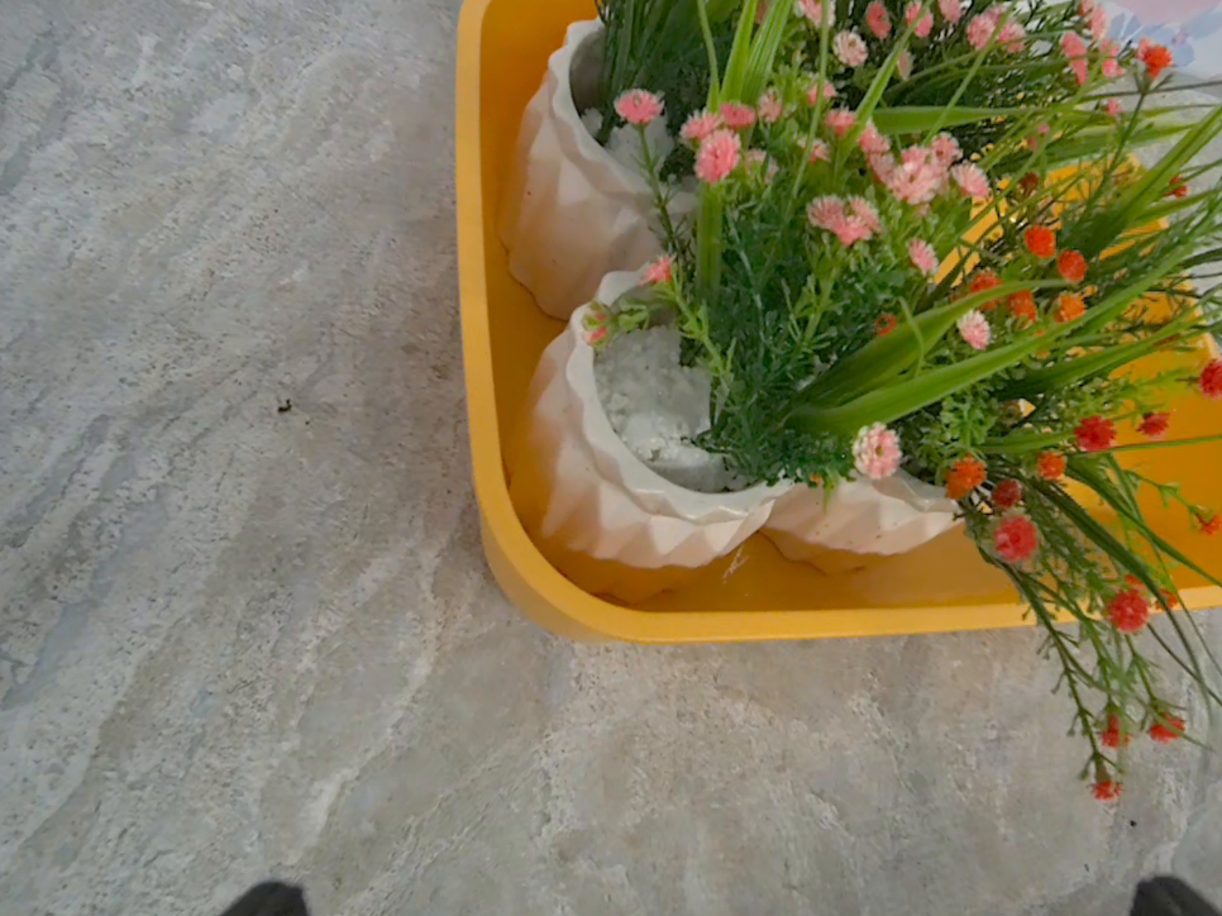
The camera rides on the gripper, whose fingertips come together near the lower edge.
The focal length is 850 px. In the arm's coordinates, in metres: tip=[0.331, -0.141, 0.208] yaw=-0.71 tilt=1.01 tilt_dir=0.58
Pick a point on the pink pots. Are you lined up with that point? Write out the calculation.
Pink pots: pixel (574, 184)
Going straight down, the gripper lands at: (458, 911)
Error right in the image ≈ 0.000 m
Error up in the image ≈ 0.204 m
Image right, in the arm's axes = (cos(yaw), sin(yaw)) = (cos(-0.71), sin(-0.71)) = (0.758, -0.652)
Image up, in the arm's axes = (-sin(yaw), cos(yaw)) = (0.652, 0.758)
Move = error right · image right + error up · image up = 0.000 · (0.758, -0.652) + 0.204 · (0.652, 0.758) = (0.133, 0.155) m
New position = tip + move = (0.331, -0.141) + (0.133, 0.155) = (0.464, 0.014) m
Distance to move = √(0.133² + 0.155²) = 0.204 m
Lined up (within 0.02 m)? 0.204 ≥ 0.02, so no
